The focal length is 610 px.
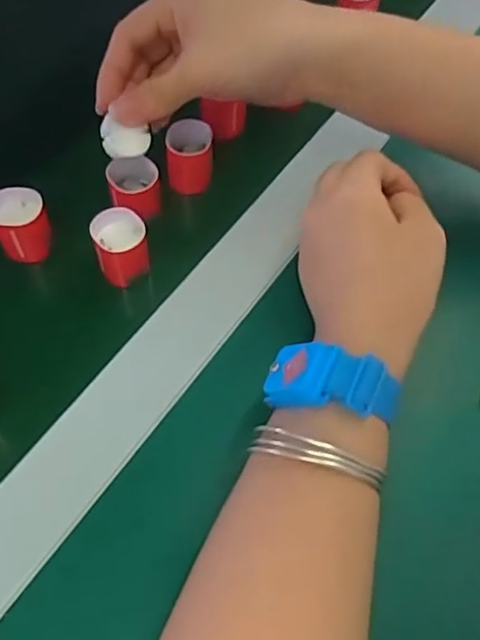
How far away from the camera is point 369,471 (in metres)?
0.246

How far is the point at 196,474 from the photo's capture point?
0.285 m

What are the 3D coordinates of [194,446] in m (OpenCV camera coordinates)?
(-0.022, 0.060, 0.292)

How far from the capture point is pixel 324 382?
0.839 feet

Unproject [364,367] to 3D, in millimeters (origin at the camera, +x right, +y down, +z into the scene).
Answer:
(51, 19, 257)

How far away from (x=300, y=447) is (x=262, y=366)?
7.1 cm

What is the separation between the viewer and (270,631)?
0.701 ft

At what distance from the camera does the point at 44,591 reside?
0.863 feet

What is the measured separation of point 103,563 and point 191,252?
0.194 metres

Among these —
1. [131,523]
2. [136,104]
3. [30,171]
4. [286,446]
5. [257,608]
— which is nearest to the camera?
[257,608]

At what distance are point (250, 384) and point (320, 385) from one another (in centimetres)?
5.7

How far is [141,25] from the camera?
313mm

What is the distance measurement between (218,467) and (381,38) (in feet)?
0.714

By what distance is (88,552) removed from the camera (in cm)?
27.0

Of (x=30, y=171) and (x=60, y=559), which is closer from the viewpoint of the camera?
(x=60, y=559)

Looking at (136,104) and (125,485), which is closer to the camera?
(125,485)

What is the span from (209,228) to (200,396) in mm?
134

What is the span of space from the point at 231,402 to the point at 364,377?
74 mm

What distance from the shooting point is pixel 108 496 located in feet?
0.926

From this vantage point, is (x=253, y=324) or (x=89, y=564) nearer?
(x=89, y=564)

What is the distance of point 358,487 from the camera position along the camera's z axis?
247 mm

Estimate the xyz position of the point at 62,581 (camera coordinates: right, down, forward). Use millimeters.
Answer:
(-76, 112, 265)

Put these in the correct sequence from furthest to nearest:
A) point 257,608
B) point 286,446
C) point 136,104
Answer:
point 136,104 → point 286,446 → point 257,608
